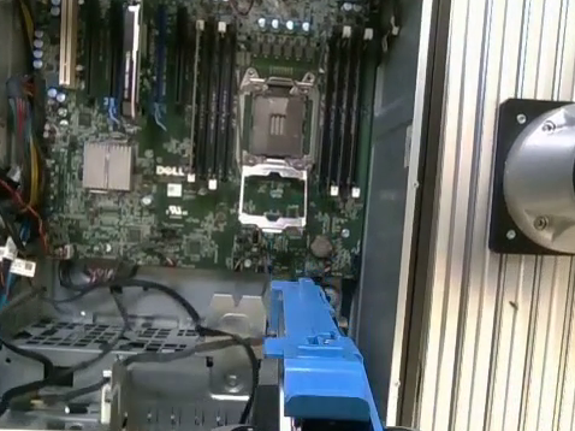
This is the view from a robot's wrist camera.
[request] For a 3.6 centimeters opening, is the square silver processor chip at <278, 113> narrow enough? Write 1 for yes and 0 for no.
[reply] 0
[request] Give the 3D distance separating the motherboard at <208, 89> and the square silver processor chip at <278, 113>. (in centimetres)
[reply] Around 7.0 centimeters, point to point.
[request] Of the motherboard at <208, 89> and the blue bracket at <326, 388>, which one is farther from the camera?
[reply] I'd go with the motherboard.
